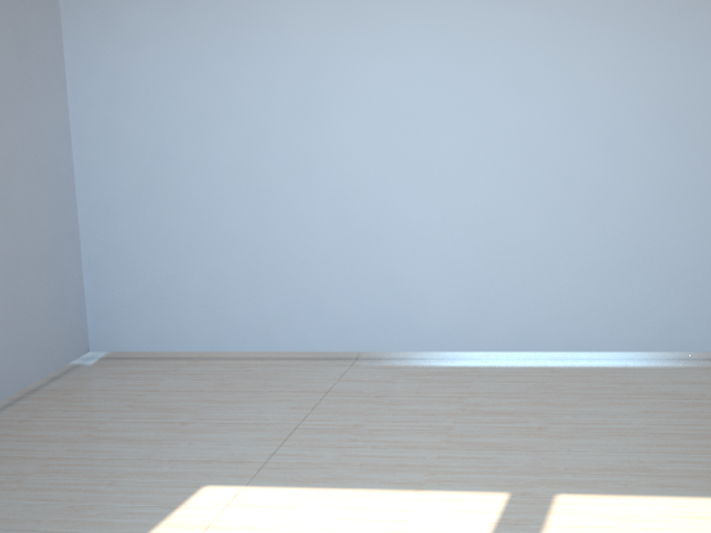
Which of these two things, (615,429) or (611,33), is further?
(611,33)

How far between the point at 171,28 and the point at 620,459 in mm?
3410

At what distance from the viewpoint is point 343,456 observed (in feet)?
15.8

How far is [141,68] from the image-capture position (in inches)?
250

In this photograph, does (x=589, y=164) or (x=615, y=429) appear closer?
(x=615, y=429)

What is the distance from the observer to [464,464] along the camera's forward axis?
464 centimetres

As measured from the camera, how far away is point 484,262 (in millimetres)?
6108

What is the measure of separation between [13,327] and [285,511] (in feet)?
7.60

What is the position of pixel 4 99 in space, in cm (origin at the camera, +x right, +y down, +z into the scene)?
(-179, -85, 585)

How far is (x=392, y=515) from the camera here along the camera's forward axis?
13.7 ft

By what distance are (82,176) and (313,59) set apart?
5.00ft

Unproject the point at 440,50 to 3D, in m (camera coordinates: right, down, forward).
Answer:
(0.45, -1.14, 5.95)

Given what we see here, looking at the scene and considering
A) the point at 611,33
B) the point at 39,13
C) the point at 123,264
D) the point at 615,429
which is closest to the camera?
the point at 615,429

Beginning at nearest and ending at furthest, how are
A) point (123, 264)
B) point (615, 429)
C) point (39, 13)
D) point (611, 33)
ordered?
point (615, 429)
point (611, 33)
point (39, 13)
point (123, 264)

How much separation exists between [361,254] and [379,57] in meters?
1.08

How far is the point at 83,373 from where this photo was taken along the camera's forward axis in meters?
6.44

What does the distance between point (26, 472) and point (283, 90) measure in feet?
8.02

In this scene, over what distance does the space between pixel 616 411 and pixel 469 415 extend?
0.67 meters

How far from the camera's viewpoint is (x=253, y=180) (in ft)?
20.8

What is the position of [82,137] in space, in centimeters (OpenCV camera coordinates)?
(-155, -73, 652)

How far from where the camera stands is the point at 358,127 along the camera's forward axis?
613 centimetres

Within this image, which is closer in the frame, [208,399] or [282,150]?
[208,399]

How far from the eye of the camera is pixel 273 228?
6.36 m
